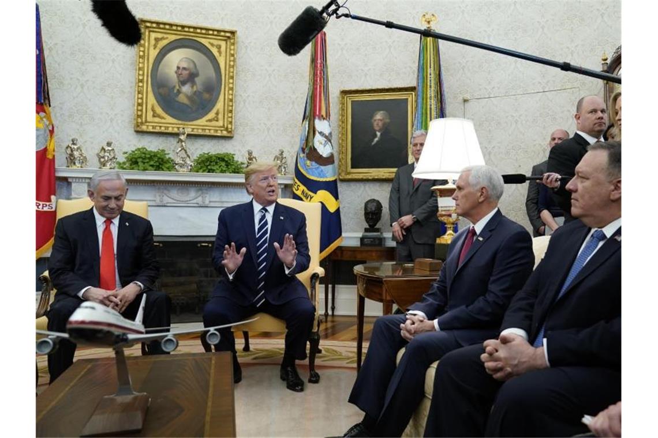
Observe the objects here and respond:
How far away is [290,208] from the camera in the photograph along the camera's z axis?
4004mm

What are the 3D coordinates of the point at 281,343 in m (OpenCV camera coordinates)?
(-0.45, 1.18, 4.88)

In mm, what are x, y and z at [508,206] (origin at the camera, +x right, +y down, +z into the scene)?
(2129, -147, 6090)

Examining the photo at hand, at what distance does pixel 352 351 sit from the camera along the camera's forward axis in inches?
178

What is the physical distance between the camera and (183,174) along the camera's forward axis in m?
5.71

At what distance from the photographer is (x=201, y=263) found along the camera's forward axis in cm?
586

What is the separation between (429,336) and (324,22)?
1.58 meters

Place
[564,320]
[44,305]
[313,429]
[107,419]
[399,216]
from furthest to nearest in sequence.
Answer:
[399,216]
[44,305]
[313,429]
[564,320]
[107,419]

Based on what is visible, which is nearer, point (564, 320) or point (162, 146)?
point (564, 320)

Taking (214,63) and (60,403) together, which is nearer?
(60,403)

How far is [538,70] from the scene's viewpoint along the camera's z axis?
6008 millimetres

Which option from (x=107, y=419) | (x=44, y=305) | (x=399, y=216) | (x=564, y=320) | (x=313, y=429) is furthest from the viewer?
(x=399, y=216)

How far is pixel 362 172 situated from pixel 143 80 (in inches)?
112

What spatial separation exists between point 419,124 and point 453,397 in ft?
13.3

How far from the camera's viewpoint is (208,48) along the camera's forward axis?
20.6 ft

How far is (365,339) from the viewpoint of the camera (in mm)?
4980

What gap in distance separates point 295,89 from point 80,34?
2589 millimetres

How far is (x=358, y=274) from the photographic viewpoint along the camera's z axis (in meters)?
3.58

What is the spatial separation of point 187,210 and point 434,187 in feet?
10.4

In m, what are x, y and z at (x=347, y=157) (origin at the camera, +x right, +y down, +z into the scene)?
(0.23, -0.77, 6.42)

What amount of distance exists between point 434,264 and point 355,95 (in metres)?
3.44

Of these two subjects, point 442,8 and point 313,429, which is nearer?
point 313,429

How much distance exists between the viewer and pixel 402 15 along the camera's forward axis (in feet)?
20.8
